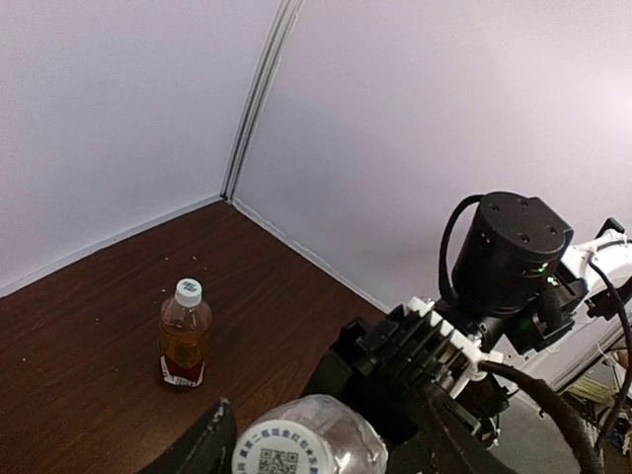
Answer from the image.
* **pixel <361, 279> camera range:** 80.6 cm
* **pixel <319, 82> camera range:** 68.6 cm
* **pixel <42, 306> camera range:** 40.8 cm
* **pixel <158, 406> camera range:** 39.0 cm
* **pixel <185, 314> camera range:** 35.7 cm
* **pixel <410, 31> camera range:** 55.5 cm
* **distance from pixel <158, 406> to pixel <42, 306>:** 26.5 cm
